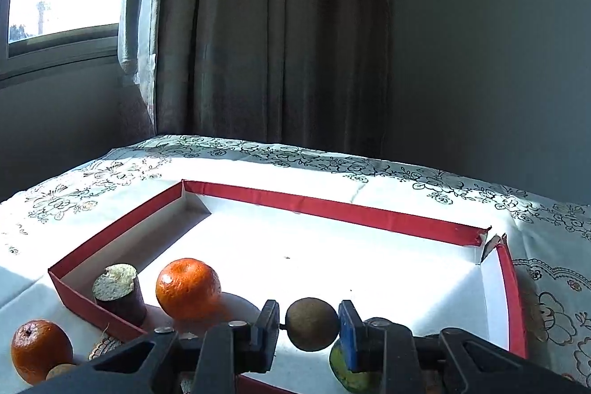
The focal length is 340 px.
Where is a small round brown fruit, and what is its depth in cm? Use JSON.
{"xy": [312, 324], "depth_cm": 12.4}
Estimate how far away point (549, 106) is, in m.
0.817
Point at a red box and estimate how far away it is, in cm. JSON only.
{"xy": [338, 205], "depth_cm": 30.6}
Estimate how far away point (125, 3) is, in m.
0.600
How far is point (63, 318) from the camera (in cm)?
19.9
